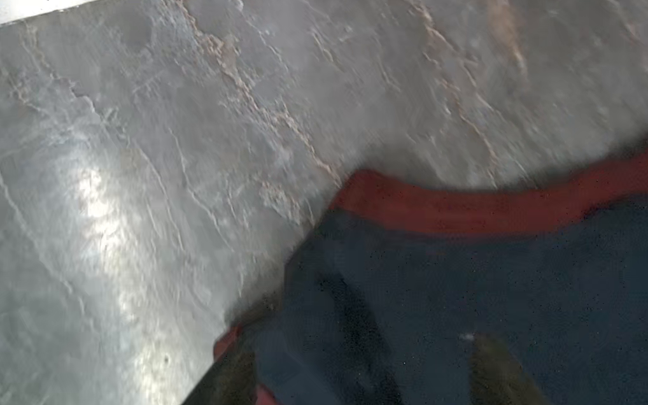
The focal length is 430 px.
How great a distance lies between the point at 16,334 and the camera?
0.602 feet

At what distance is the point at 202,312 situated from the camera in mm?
186

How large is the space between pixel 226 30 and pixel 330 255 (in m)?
0.09

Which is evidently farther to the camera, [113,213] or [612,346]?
[612,346]

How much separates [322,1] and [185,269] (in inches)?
4.49

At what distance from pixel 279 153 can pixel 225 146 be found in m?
0.02

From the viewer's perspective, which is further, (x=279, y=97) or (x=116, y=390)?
(x=116, y=390)

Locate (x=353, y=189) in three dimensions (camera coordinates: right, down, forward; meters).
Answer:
(0.013, -0.006, 0.177)

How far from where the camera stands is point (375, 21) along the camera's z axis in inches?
6.51

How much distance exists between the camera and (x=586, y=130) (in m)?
0.18

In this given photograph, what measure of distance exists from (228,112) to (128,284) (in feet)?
0.24

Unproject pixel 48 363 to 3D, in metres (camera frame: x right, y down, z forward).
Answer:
(-0.105, 0.056, 0.186)

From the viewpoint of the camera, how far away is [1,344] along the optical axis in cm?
18.4

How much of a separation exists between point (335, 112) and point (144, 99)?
74 millimetres

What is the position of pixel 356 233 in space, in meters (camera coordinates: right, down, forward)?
(0.014, 0.011, 0.181)

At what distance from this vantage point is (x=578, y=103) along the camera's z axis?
0.579ft

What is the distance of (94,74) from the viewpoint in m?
0.17

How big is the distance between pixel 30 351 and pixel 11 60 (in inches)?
4.07

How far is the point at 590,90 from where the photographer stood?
17.6 cm

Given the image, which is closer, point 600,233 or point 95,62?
point 95,62

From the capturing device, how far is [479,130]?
176 millimetres
